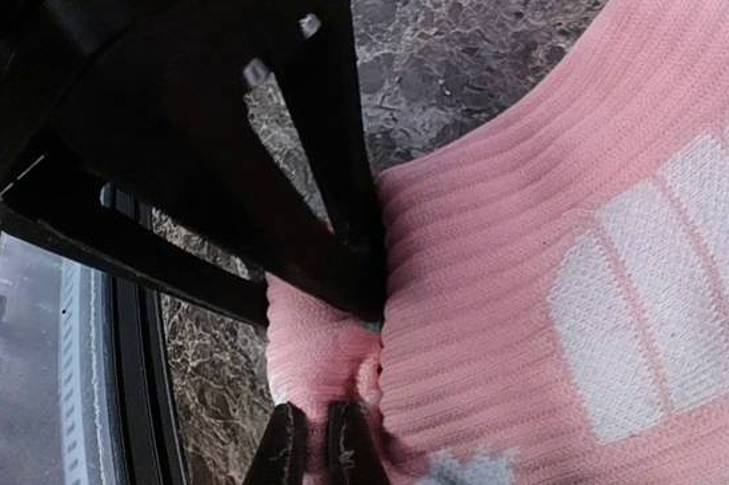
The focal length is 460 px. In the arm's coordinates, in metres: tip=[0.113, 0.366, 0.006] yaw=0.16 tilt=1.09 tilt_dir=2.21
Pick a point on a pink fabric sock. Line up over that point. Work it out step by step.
Pink fabric sock: pixel (569, 331)
Spot straight below the gripper: (331, 423)
Gap right in the picture ≈ 0.056 m
Gap up in the picture ≈ 0.014 m
Picture right, in the arm's axes = (cos(yaw), sin(yaw)) = (cos(0.16), sin(0.16)) = (0.987, 0.159)
Picture up, in the arm's axes = (-sin(yaw), cos(yaw)) = (-0.159, 0.987)
Move = gap right * picture right + gap up * picture up = 0.056 * (0.987, 0.159) + 0.014 * (-0.159, 0.987) = (0.053, 0.023) m
Target = tip + move = (0.113, 0.366) + (0.053, 0.023) = (0.166, 0.389) m
Distance to move = sqrt(0.053^2 + 0.023^2) = 0.058 m
Lined up before the move (within 0.02 m)? 0.058 >= 0.02, so no
